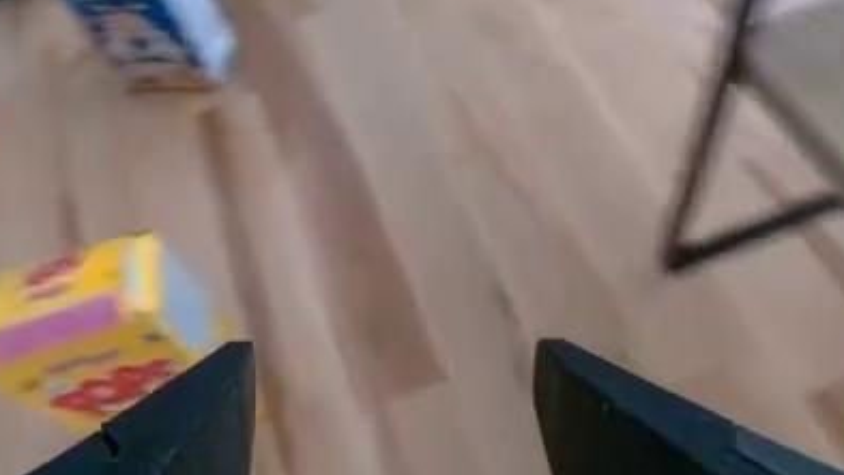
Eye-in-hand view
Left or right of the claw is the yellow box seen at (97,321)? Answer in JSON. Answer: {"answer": "left"}
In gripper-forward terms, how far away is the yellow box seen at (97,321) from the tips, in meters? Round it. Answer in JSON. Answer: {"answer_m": 0.13}
